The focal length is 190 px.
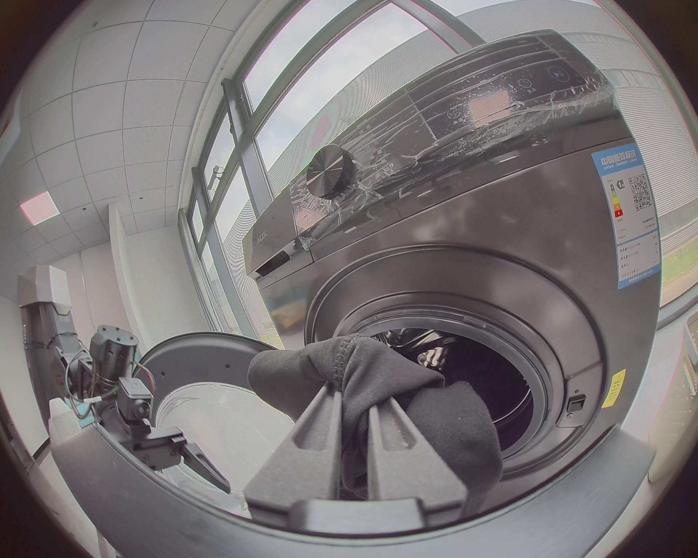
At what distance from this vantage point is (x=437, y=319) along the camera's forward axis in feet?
0.59

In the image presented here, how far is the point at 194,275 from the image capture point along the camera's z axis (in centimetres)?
285.1

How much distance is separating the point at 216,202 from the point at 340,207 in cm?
253.5

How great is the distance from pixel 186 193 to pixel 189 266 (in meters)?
1.34

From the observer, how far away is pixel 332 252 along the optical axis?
0.23 meters

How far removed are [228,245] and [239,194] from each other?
2.503 feet

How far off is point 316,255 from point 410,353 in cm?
46.9

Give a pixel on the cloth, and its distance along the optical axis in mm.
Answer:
[363, 378], 73 mm

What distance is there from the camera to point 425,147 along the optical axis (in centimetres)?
12.8

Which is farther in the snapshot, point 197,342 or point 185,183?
point 185,183

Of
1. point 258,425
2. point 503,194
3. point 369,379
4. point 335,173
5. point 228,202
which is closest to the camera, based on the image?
point 369,379

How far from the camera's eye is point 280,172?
1.21 m

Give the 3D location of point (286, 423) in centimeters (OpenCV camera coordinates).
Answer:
(-11.4, 26.5, 28.4)

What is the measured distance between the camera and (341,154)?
17.6 cm

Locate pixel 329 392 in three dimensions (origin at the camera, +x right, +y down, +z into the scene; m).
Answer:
(-0.008, 0.050, 0.074)

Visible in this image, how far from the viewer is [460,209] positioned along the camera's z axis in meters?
0.14

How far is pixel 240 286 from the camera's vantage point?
2.13 meters

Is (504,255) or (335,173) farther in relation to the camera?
(335,173)
